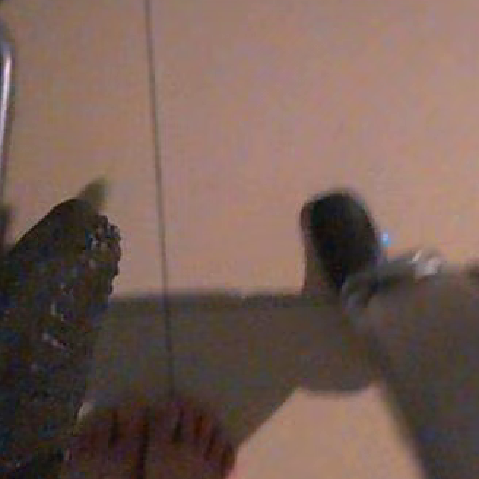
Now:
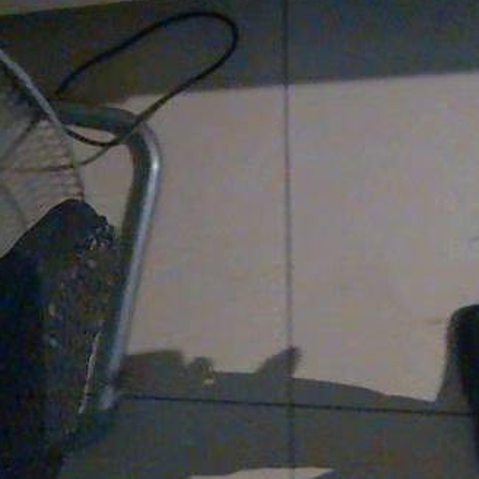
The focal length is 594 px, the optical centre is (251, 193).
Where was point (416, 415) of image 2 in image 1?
[292, 303]
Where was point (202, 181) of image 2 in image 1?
[60, 78]
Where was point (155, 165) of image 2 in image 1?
[7, 64]
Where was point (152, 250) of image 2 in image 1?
[10, 155]
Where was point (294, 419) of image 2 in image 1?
[170, 323]
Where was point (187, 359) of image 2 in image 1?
hidden
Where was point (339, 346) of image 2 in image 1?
[213, 242]
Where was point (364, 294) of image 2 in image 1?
[236, 186]
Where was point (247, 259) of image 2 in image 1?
[114, 158]
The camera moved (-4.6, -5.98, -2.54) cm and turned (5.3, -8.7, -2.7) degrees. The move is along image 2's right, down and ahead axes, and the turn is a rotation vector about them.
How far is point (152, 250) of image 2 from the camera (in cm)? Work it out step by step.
In image 1: (10, 155)
Lens distortion: small
Without the rotation = (10, 155) rotated by (-5.3, 8.7, 2.7) degrees = (111, 202)
Parallax in y = 202 - 250 = -48 px
Pixels from centre = 202 - 193 = 9 px
Depth = (focal length × move down - pixels from centre × move ahead) / parallax = (594 × (-5.98) - 9 × (-2.54)) / (-48) = (-3552.12 - (-22.86)) / (-48) = -3529.26 / (-48) = 73.5 cm
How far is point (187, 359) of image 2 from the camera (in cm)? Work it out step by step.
In image 1: hidden, so can't triangulate
Estimated depth ≈ 70.8 cm
